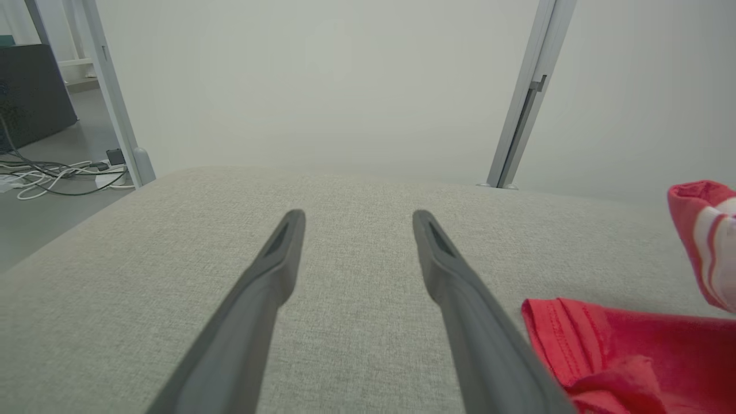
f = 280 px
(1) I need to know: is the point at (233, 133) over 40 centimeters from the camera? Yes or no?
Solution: Yes
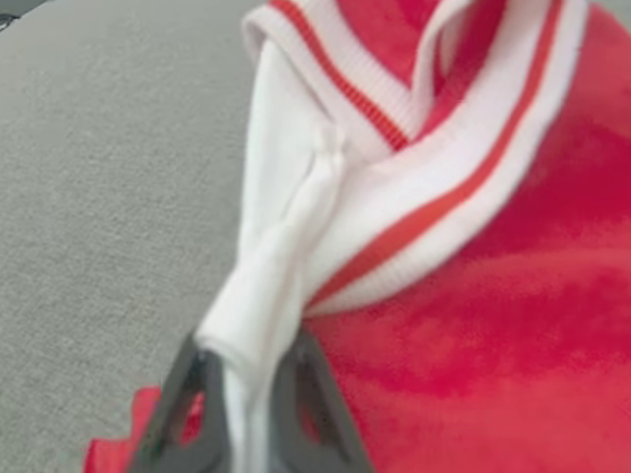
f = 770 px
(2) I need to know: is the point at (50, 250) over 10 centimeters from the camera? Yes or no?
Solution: Yes
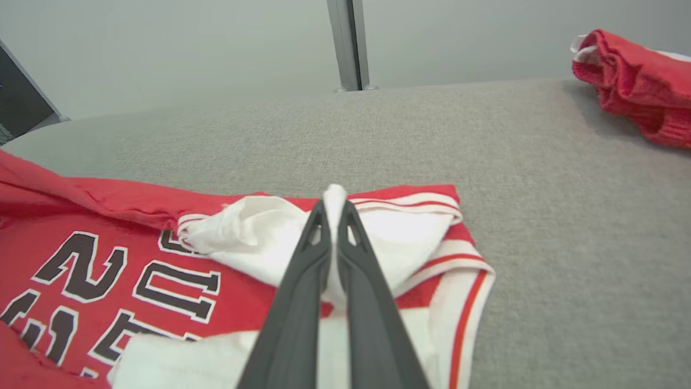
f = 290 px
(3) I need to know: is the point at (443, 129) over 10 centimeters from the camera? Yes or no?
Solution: Yes
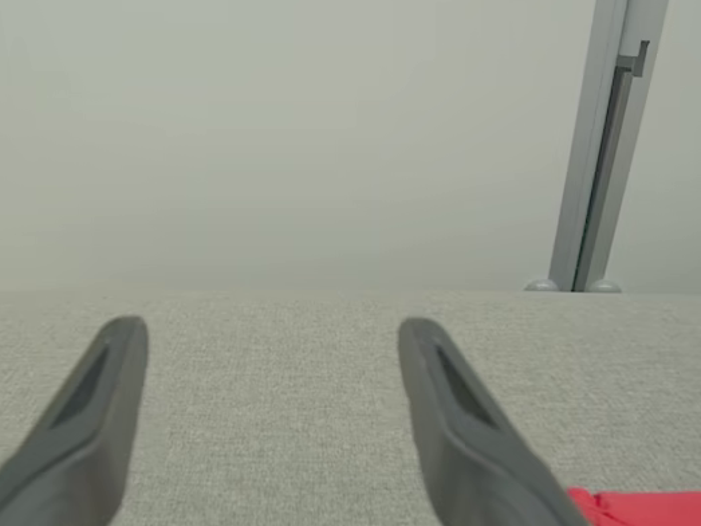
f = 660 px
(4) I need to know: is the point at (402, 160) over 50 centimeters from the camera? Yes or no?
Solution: Yes
